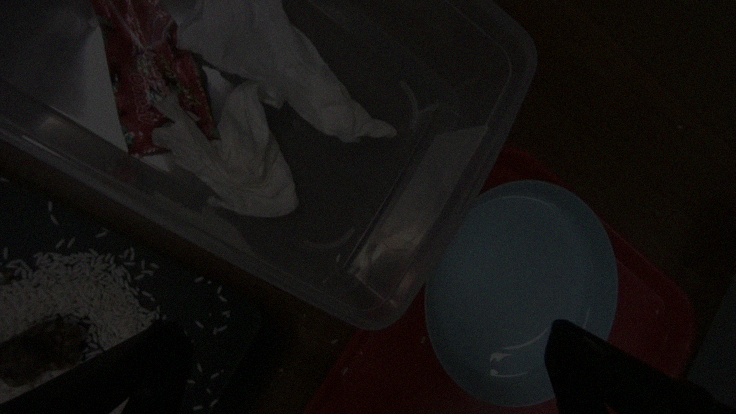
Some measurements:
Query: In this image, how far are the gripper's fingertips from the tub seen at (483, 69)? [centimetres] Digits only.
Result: 20
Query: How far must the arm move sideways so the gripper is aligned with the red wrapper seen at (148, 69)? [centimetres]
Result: 14 left
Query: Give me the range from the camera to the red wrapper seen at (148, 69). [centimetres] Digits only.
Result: 24
